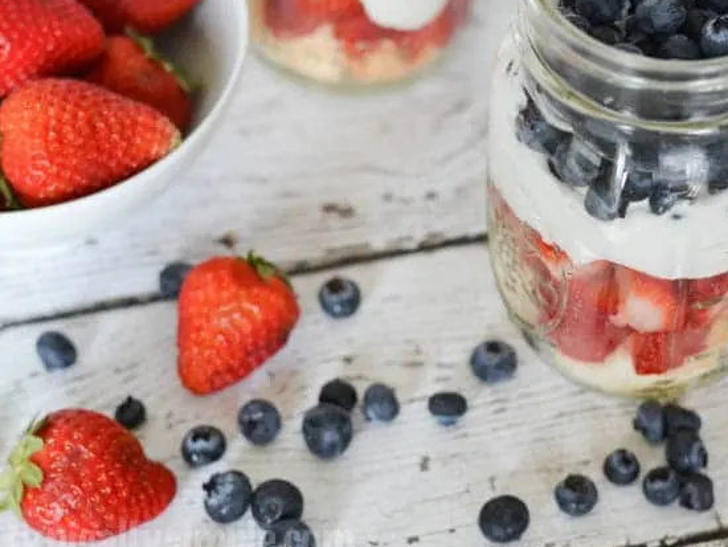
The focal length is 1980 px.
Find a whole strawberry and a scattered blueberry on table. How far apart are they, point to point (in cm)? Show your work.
Whole strawberry: pixel (76, 141), depth ≈ 51.0 cm
Scattered blueberry on table: pixel (327, 431), depth ≈ 51.2 cm
Offset across the image ≈ 9.9 cm
Depth offset = 51.2 - 51.0 = 0.2 cm
Straight-line distance = √(offset across the image² + depth offset²) = √(9.9² + 0.2²) = 9.9 cm
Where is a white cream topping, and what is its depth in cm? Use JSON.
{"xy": [643, 229], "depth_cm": 46.3}
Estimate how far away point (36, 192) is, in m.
0.514
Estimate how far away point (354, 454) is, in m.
0.518
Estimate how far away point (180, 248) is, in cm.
56.2
